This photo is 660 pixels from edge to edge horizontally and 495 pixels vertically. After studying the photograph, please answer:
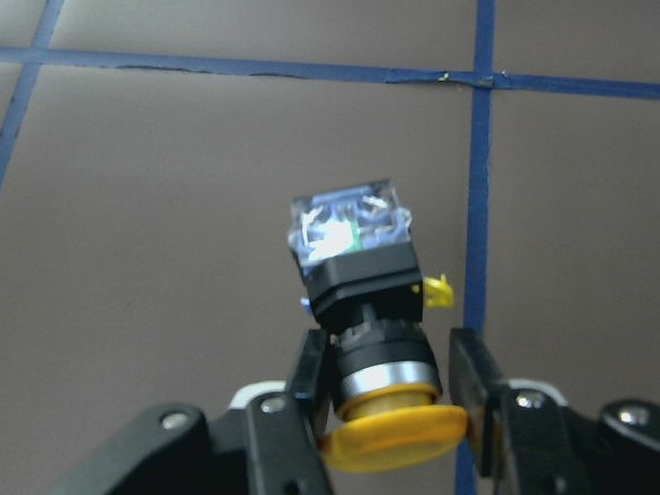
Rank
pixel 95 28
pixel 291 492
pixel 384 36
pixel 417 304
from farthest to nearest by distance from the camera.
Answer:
pixel 95 28
pixel 384 36
pixel 417 304
pixel 291 492

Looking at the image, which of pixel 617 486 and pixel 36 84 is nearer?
pixel 617 486

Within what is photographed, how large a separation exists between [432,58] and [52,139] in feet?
0.652

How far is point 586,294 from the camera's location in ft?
0.720

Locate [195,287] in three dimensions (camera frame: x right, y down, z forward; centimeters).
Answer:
(-5.9, 1.8, 23.7)

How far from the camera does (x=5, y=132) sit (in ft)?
0.916

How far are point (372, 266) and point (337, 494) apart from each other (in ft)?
0.345

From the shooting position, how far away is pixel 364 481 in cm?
20.2

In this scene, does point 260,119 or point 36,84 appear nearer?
point 260,119

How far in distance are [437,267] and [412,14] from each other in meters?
0.147

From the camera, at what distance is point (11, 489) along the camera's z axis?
213 millimetres

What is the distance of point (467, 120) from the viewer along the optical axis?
0.256 metres

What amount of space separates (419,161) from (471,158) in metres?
0.025

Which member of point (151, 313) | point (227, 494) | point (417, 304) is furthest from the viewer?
point (151, 313)

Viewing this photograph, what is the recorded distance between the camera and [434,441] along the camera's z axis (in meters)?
0.122

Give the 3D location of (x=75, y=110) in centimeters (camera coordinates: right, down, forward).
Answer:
(-13.2, -7.1, 28.1)

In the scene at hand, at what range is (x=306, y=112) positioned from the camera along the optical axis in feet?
0.875

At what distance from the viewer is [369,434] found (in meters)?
0.121

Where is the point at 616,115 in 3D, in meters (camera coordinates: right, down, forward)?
(0.139, -0.064, 0.250)

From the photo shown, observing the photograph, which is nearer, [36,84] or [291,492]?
[291,492]

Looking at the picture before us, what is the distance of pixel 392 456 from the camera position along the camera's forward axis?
12.6 centimetres

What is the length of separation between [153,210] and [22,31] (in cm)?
15.0

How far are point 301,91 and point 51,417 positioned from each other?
0.611ft
